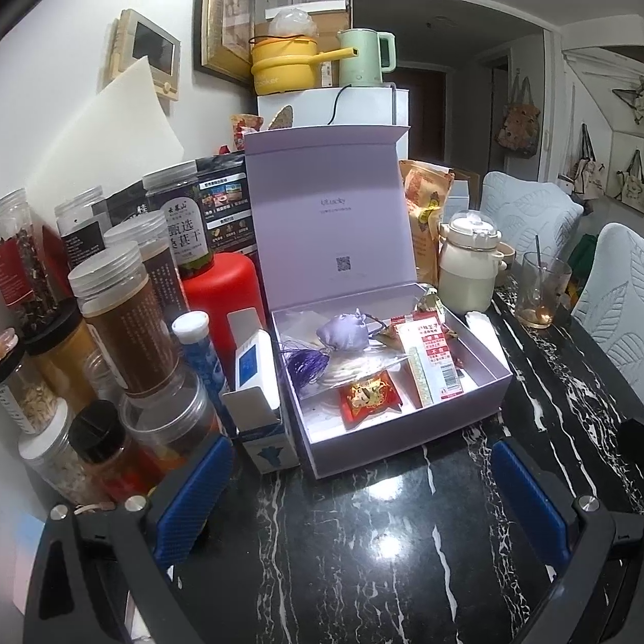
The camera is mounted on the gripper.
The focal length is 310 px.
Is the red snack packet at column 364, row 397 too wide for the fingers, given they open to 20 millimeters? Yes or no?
yes
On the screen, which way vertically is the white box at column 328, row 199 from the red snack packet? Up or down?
up
